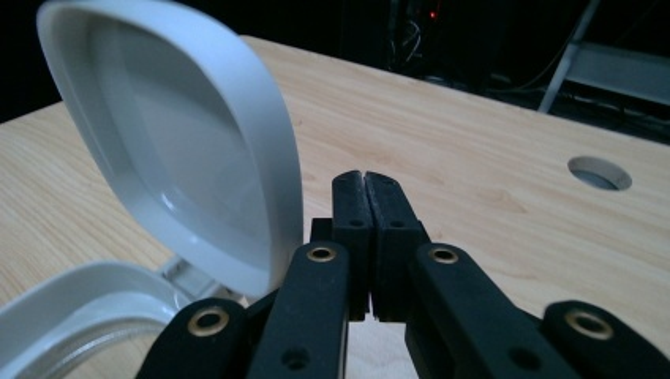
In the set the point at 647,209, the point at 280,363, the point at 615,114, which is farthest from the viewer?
the point at 615,114

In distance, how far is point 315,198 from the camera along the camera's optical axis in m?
0.301

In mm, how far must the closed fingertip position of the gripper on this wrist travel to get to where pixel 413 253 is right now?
38

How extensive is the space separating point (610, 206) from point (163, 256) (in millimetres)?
368

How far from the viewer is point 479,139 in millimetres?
367

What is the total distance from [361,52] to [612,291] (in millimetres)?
1238

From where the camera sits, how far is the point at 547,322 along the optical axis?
2.25 inches

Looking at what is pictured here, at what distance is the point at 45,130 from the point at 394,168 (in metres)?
0.392

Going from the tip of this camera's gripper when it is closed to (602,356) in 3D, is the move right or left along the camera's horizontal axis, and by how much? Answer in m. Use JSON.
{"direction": "right", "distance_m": 0.030}

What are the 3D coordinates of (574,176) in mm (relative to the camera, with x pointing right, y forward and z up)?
(226, 321, 12)

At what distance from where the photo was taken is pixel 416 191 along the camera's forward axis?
1.003ft

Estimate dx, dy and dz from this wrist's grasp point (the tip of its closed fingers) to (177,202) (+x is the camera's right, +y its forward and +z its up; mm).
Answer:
(-99, 86, -1)

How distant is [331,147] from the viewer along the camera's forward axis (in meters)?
0.357

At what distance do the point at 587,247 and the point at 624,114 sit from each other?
5.240ft

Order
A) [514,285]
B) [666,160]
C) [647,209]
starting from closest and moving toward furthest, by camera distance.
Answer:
[514,285], [647,209], [666,160]

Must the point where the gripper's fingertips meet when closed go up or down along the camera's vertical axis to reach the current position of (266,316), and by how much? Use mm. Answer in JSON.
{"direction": "down", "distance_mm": 18}

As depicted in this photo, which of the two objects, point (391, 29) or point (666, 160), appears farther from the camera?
point (391, 29)

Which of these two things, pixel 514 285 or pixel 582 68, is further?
pixel 582 68

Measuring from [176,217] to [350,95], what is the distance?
0.987 feet

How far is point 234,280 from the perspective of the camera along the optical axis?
0.583 ft

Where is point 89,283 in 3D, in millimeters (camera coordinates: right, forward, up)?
(-163, 226, -63)

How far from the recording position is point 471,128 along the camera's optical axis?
383mm

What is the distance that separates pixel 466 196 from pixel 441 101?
6.82 inches

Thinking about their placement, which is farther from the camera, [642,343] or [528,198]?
[528,198]

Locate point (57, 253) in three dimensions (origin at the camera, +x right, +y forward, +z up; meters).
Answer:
(-0.209, 0.258, -0.049)

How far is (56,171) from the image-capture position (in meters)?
0.330

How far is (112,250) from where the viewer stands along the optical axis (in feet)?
0.853
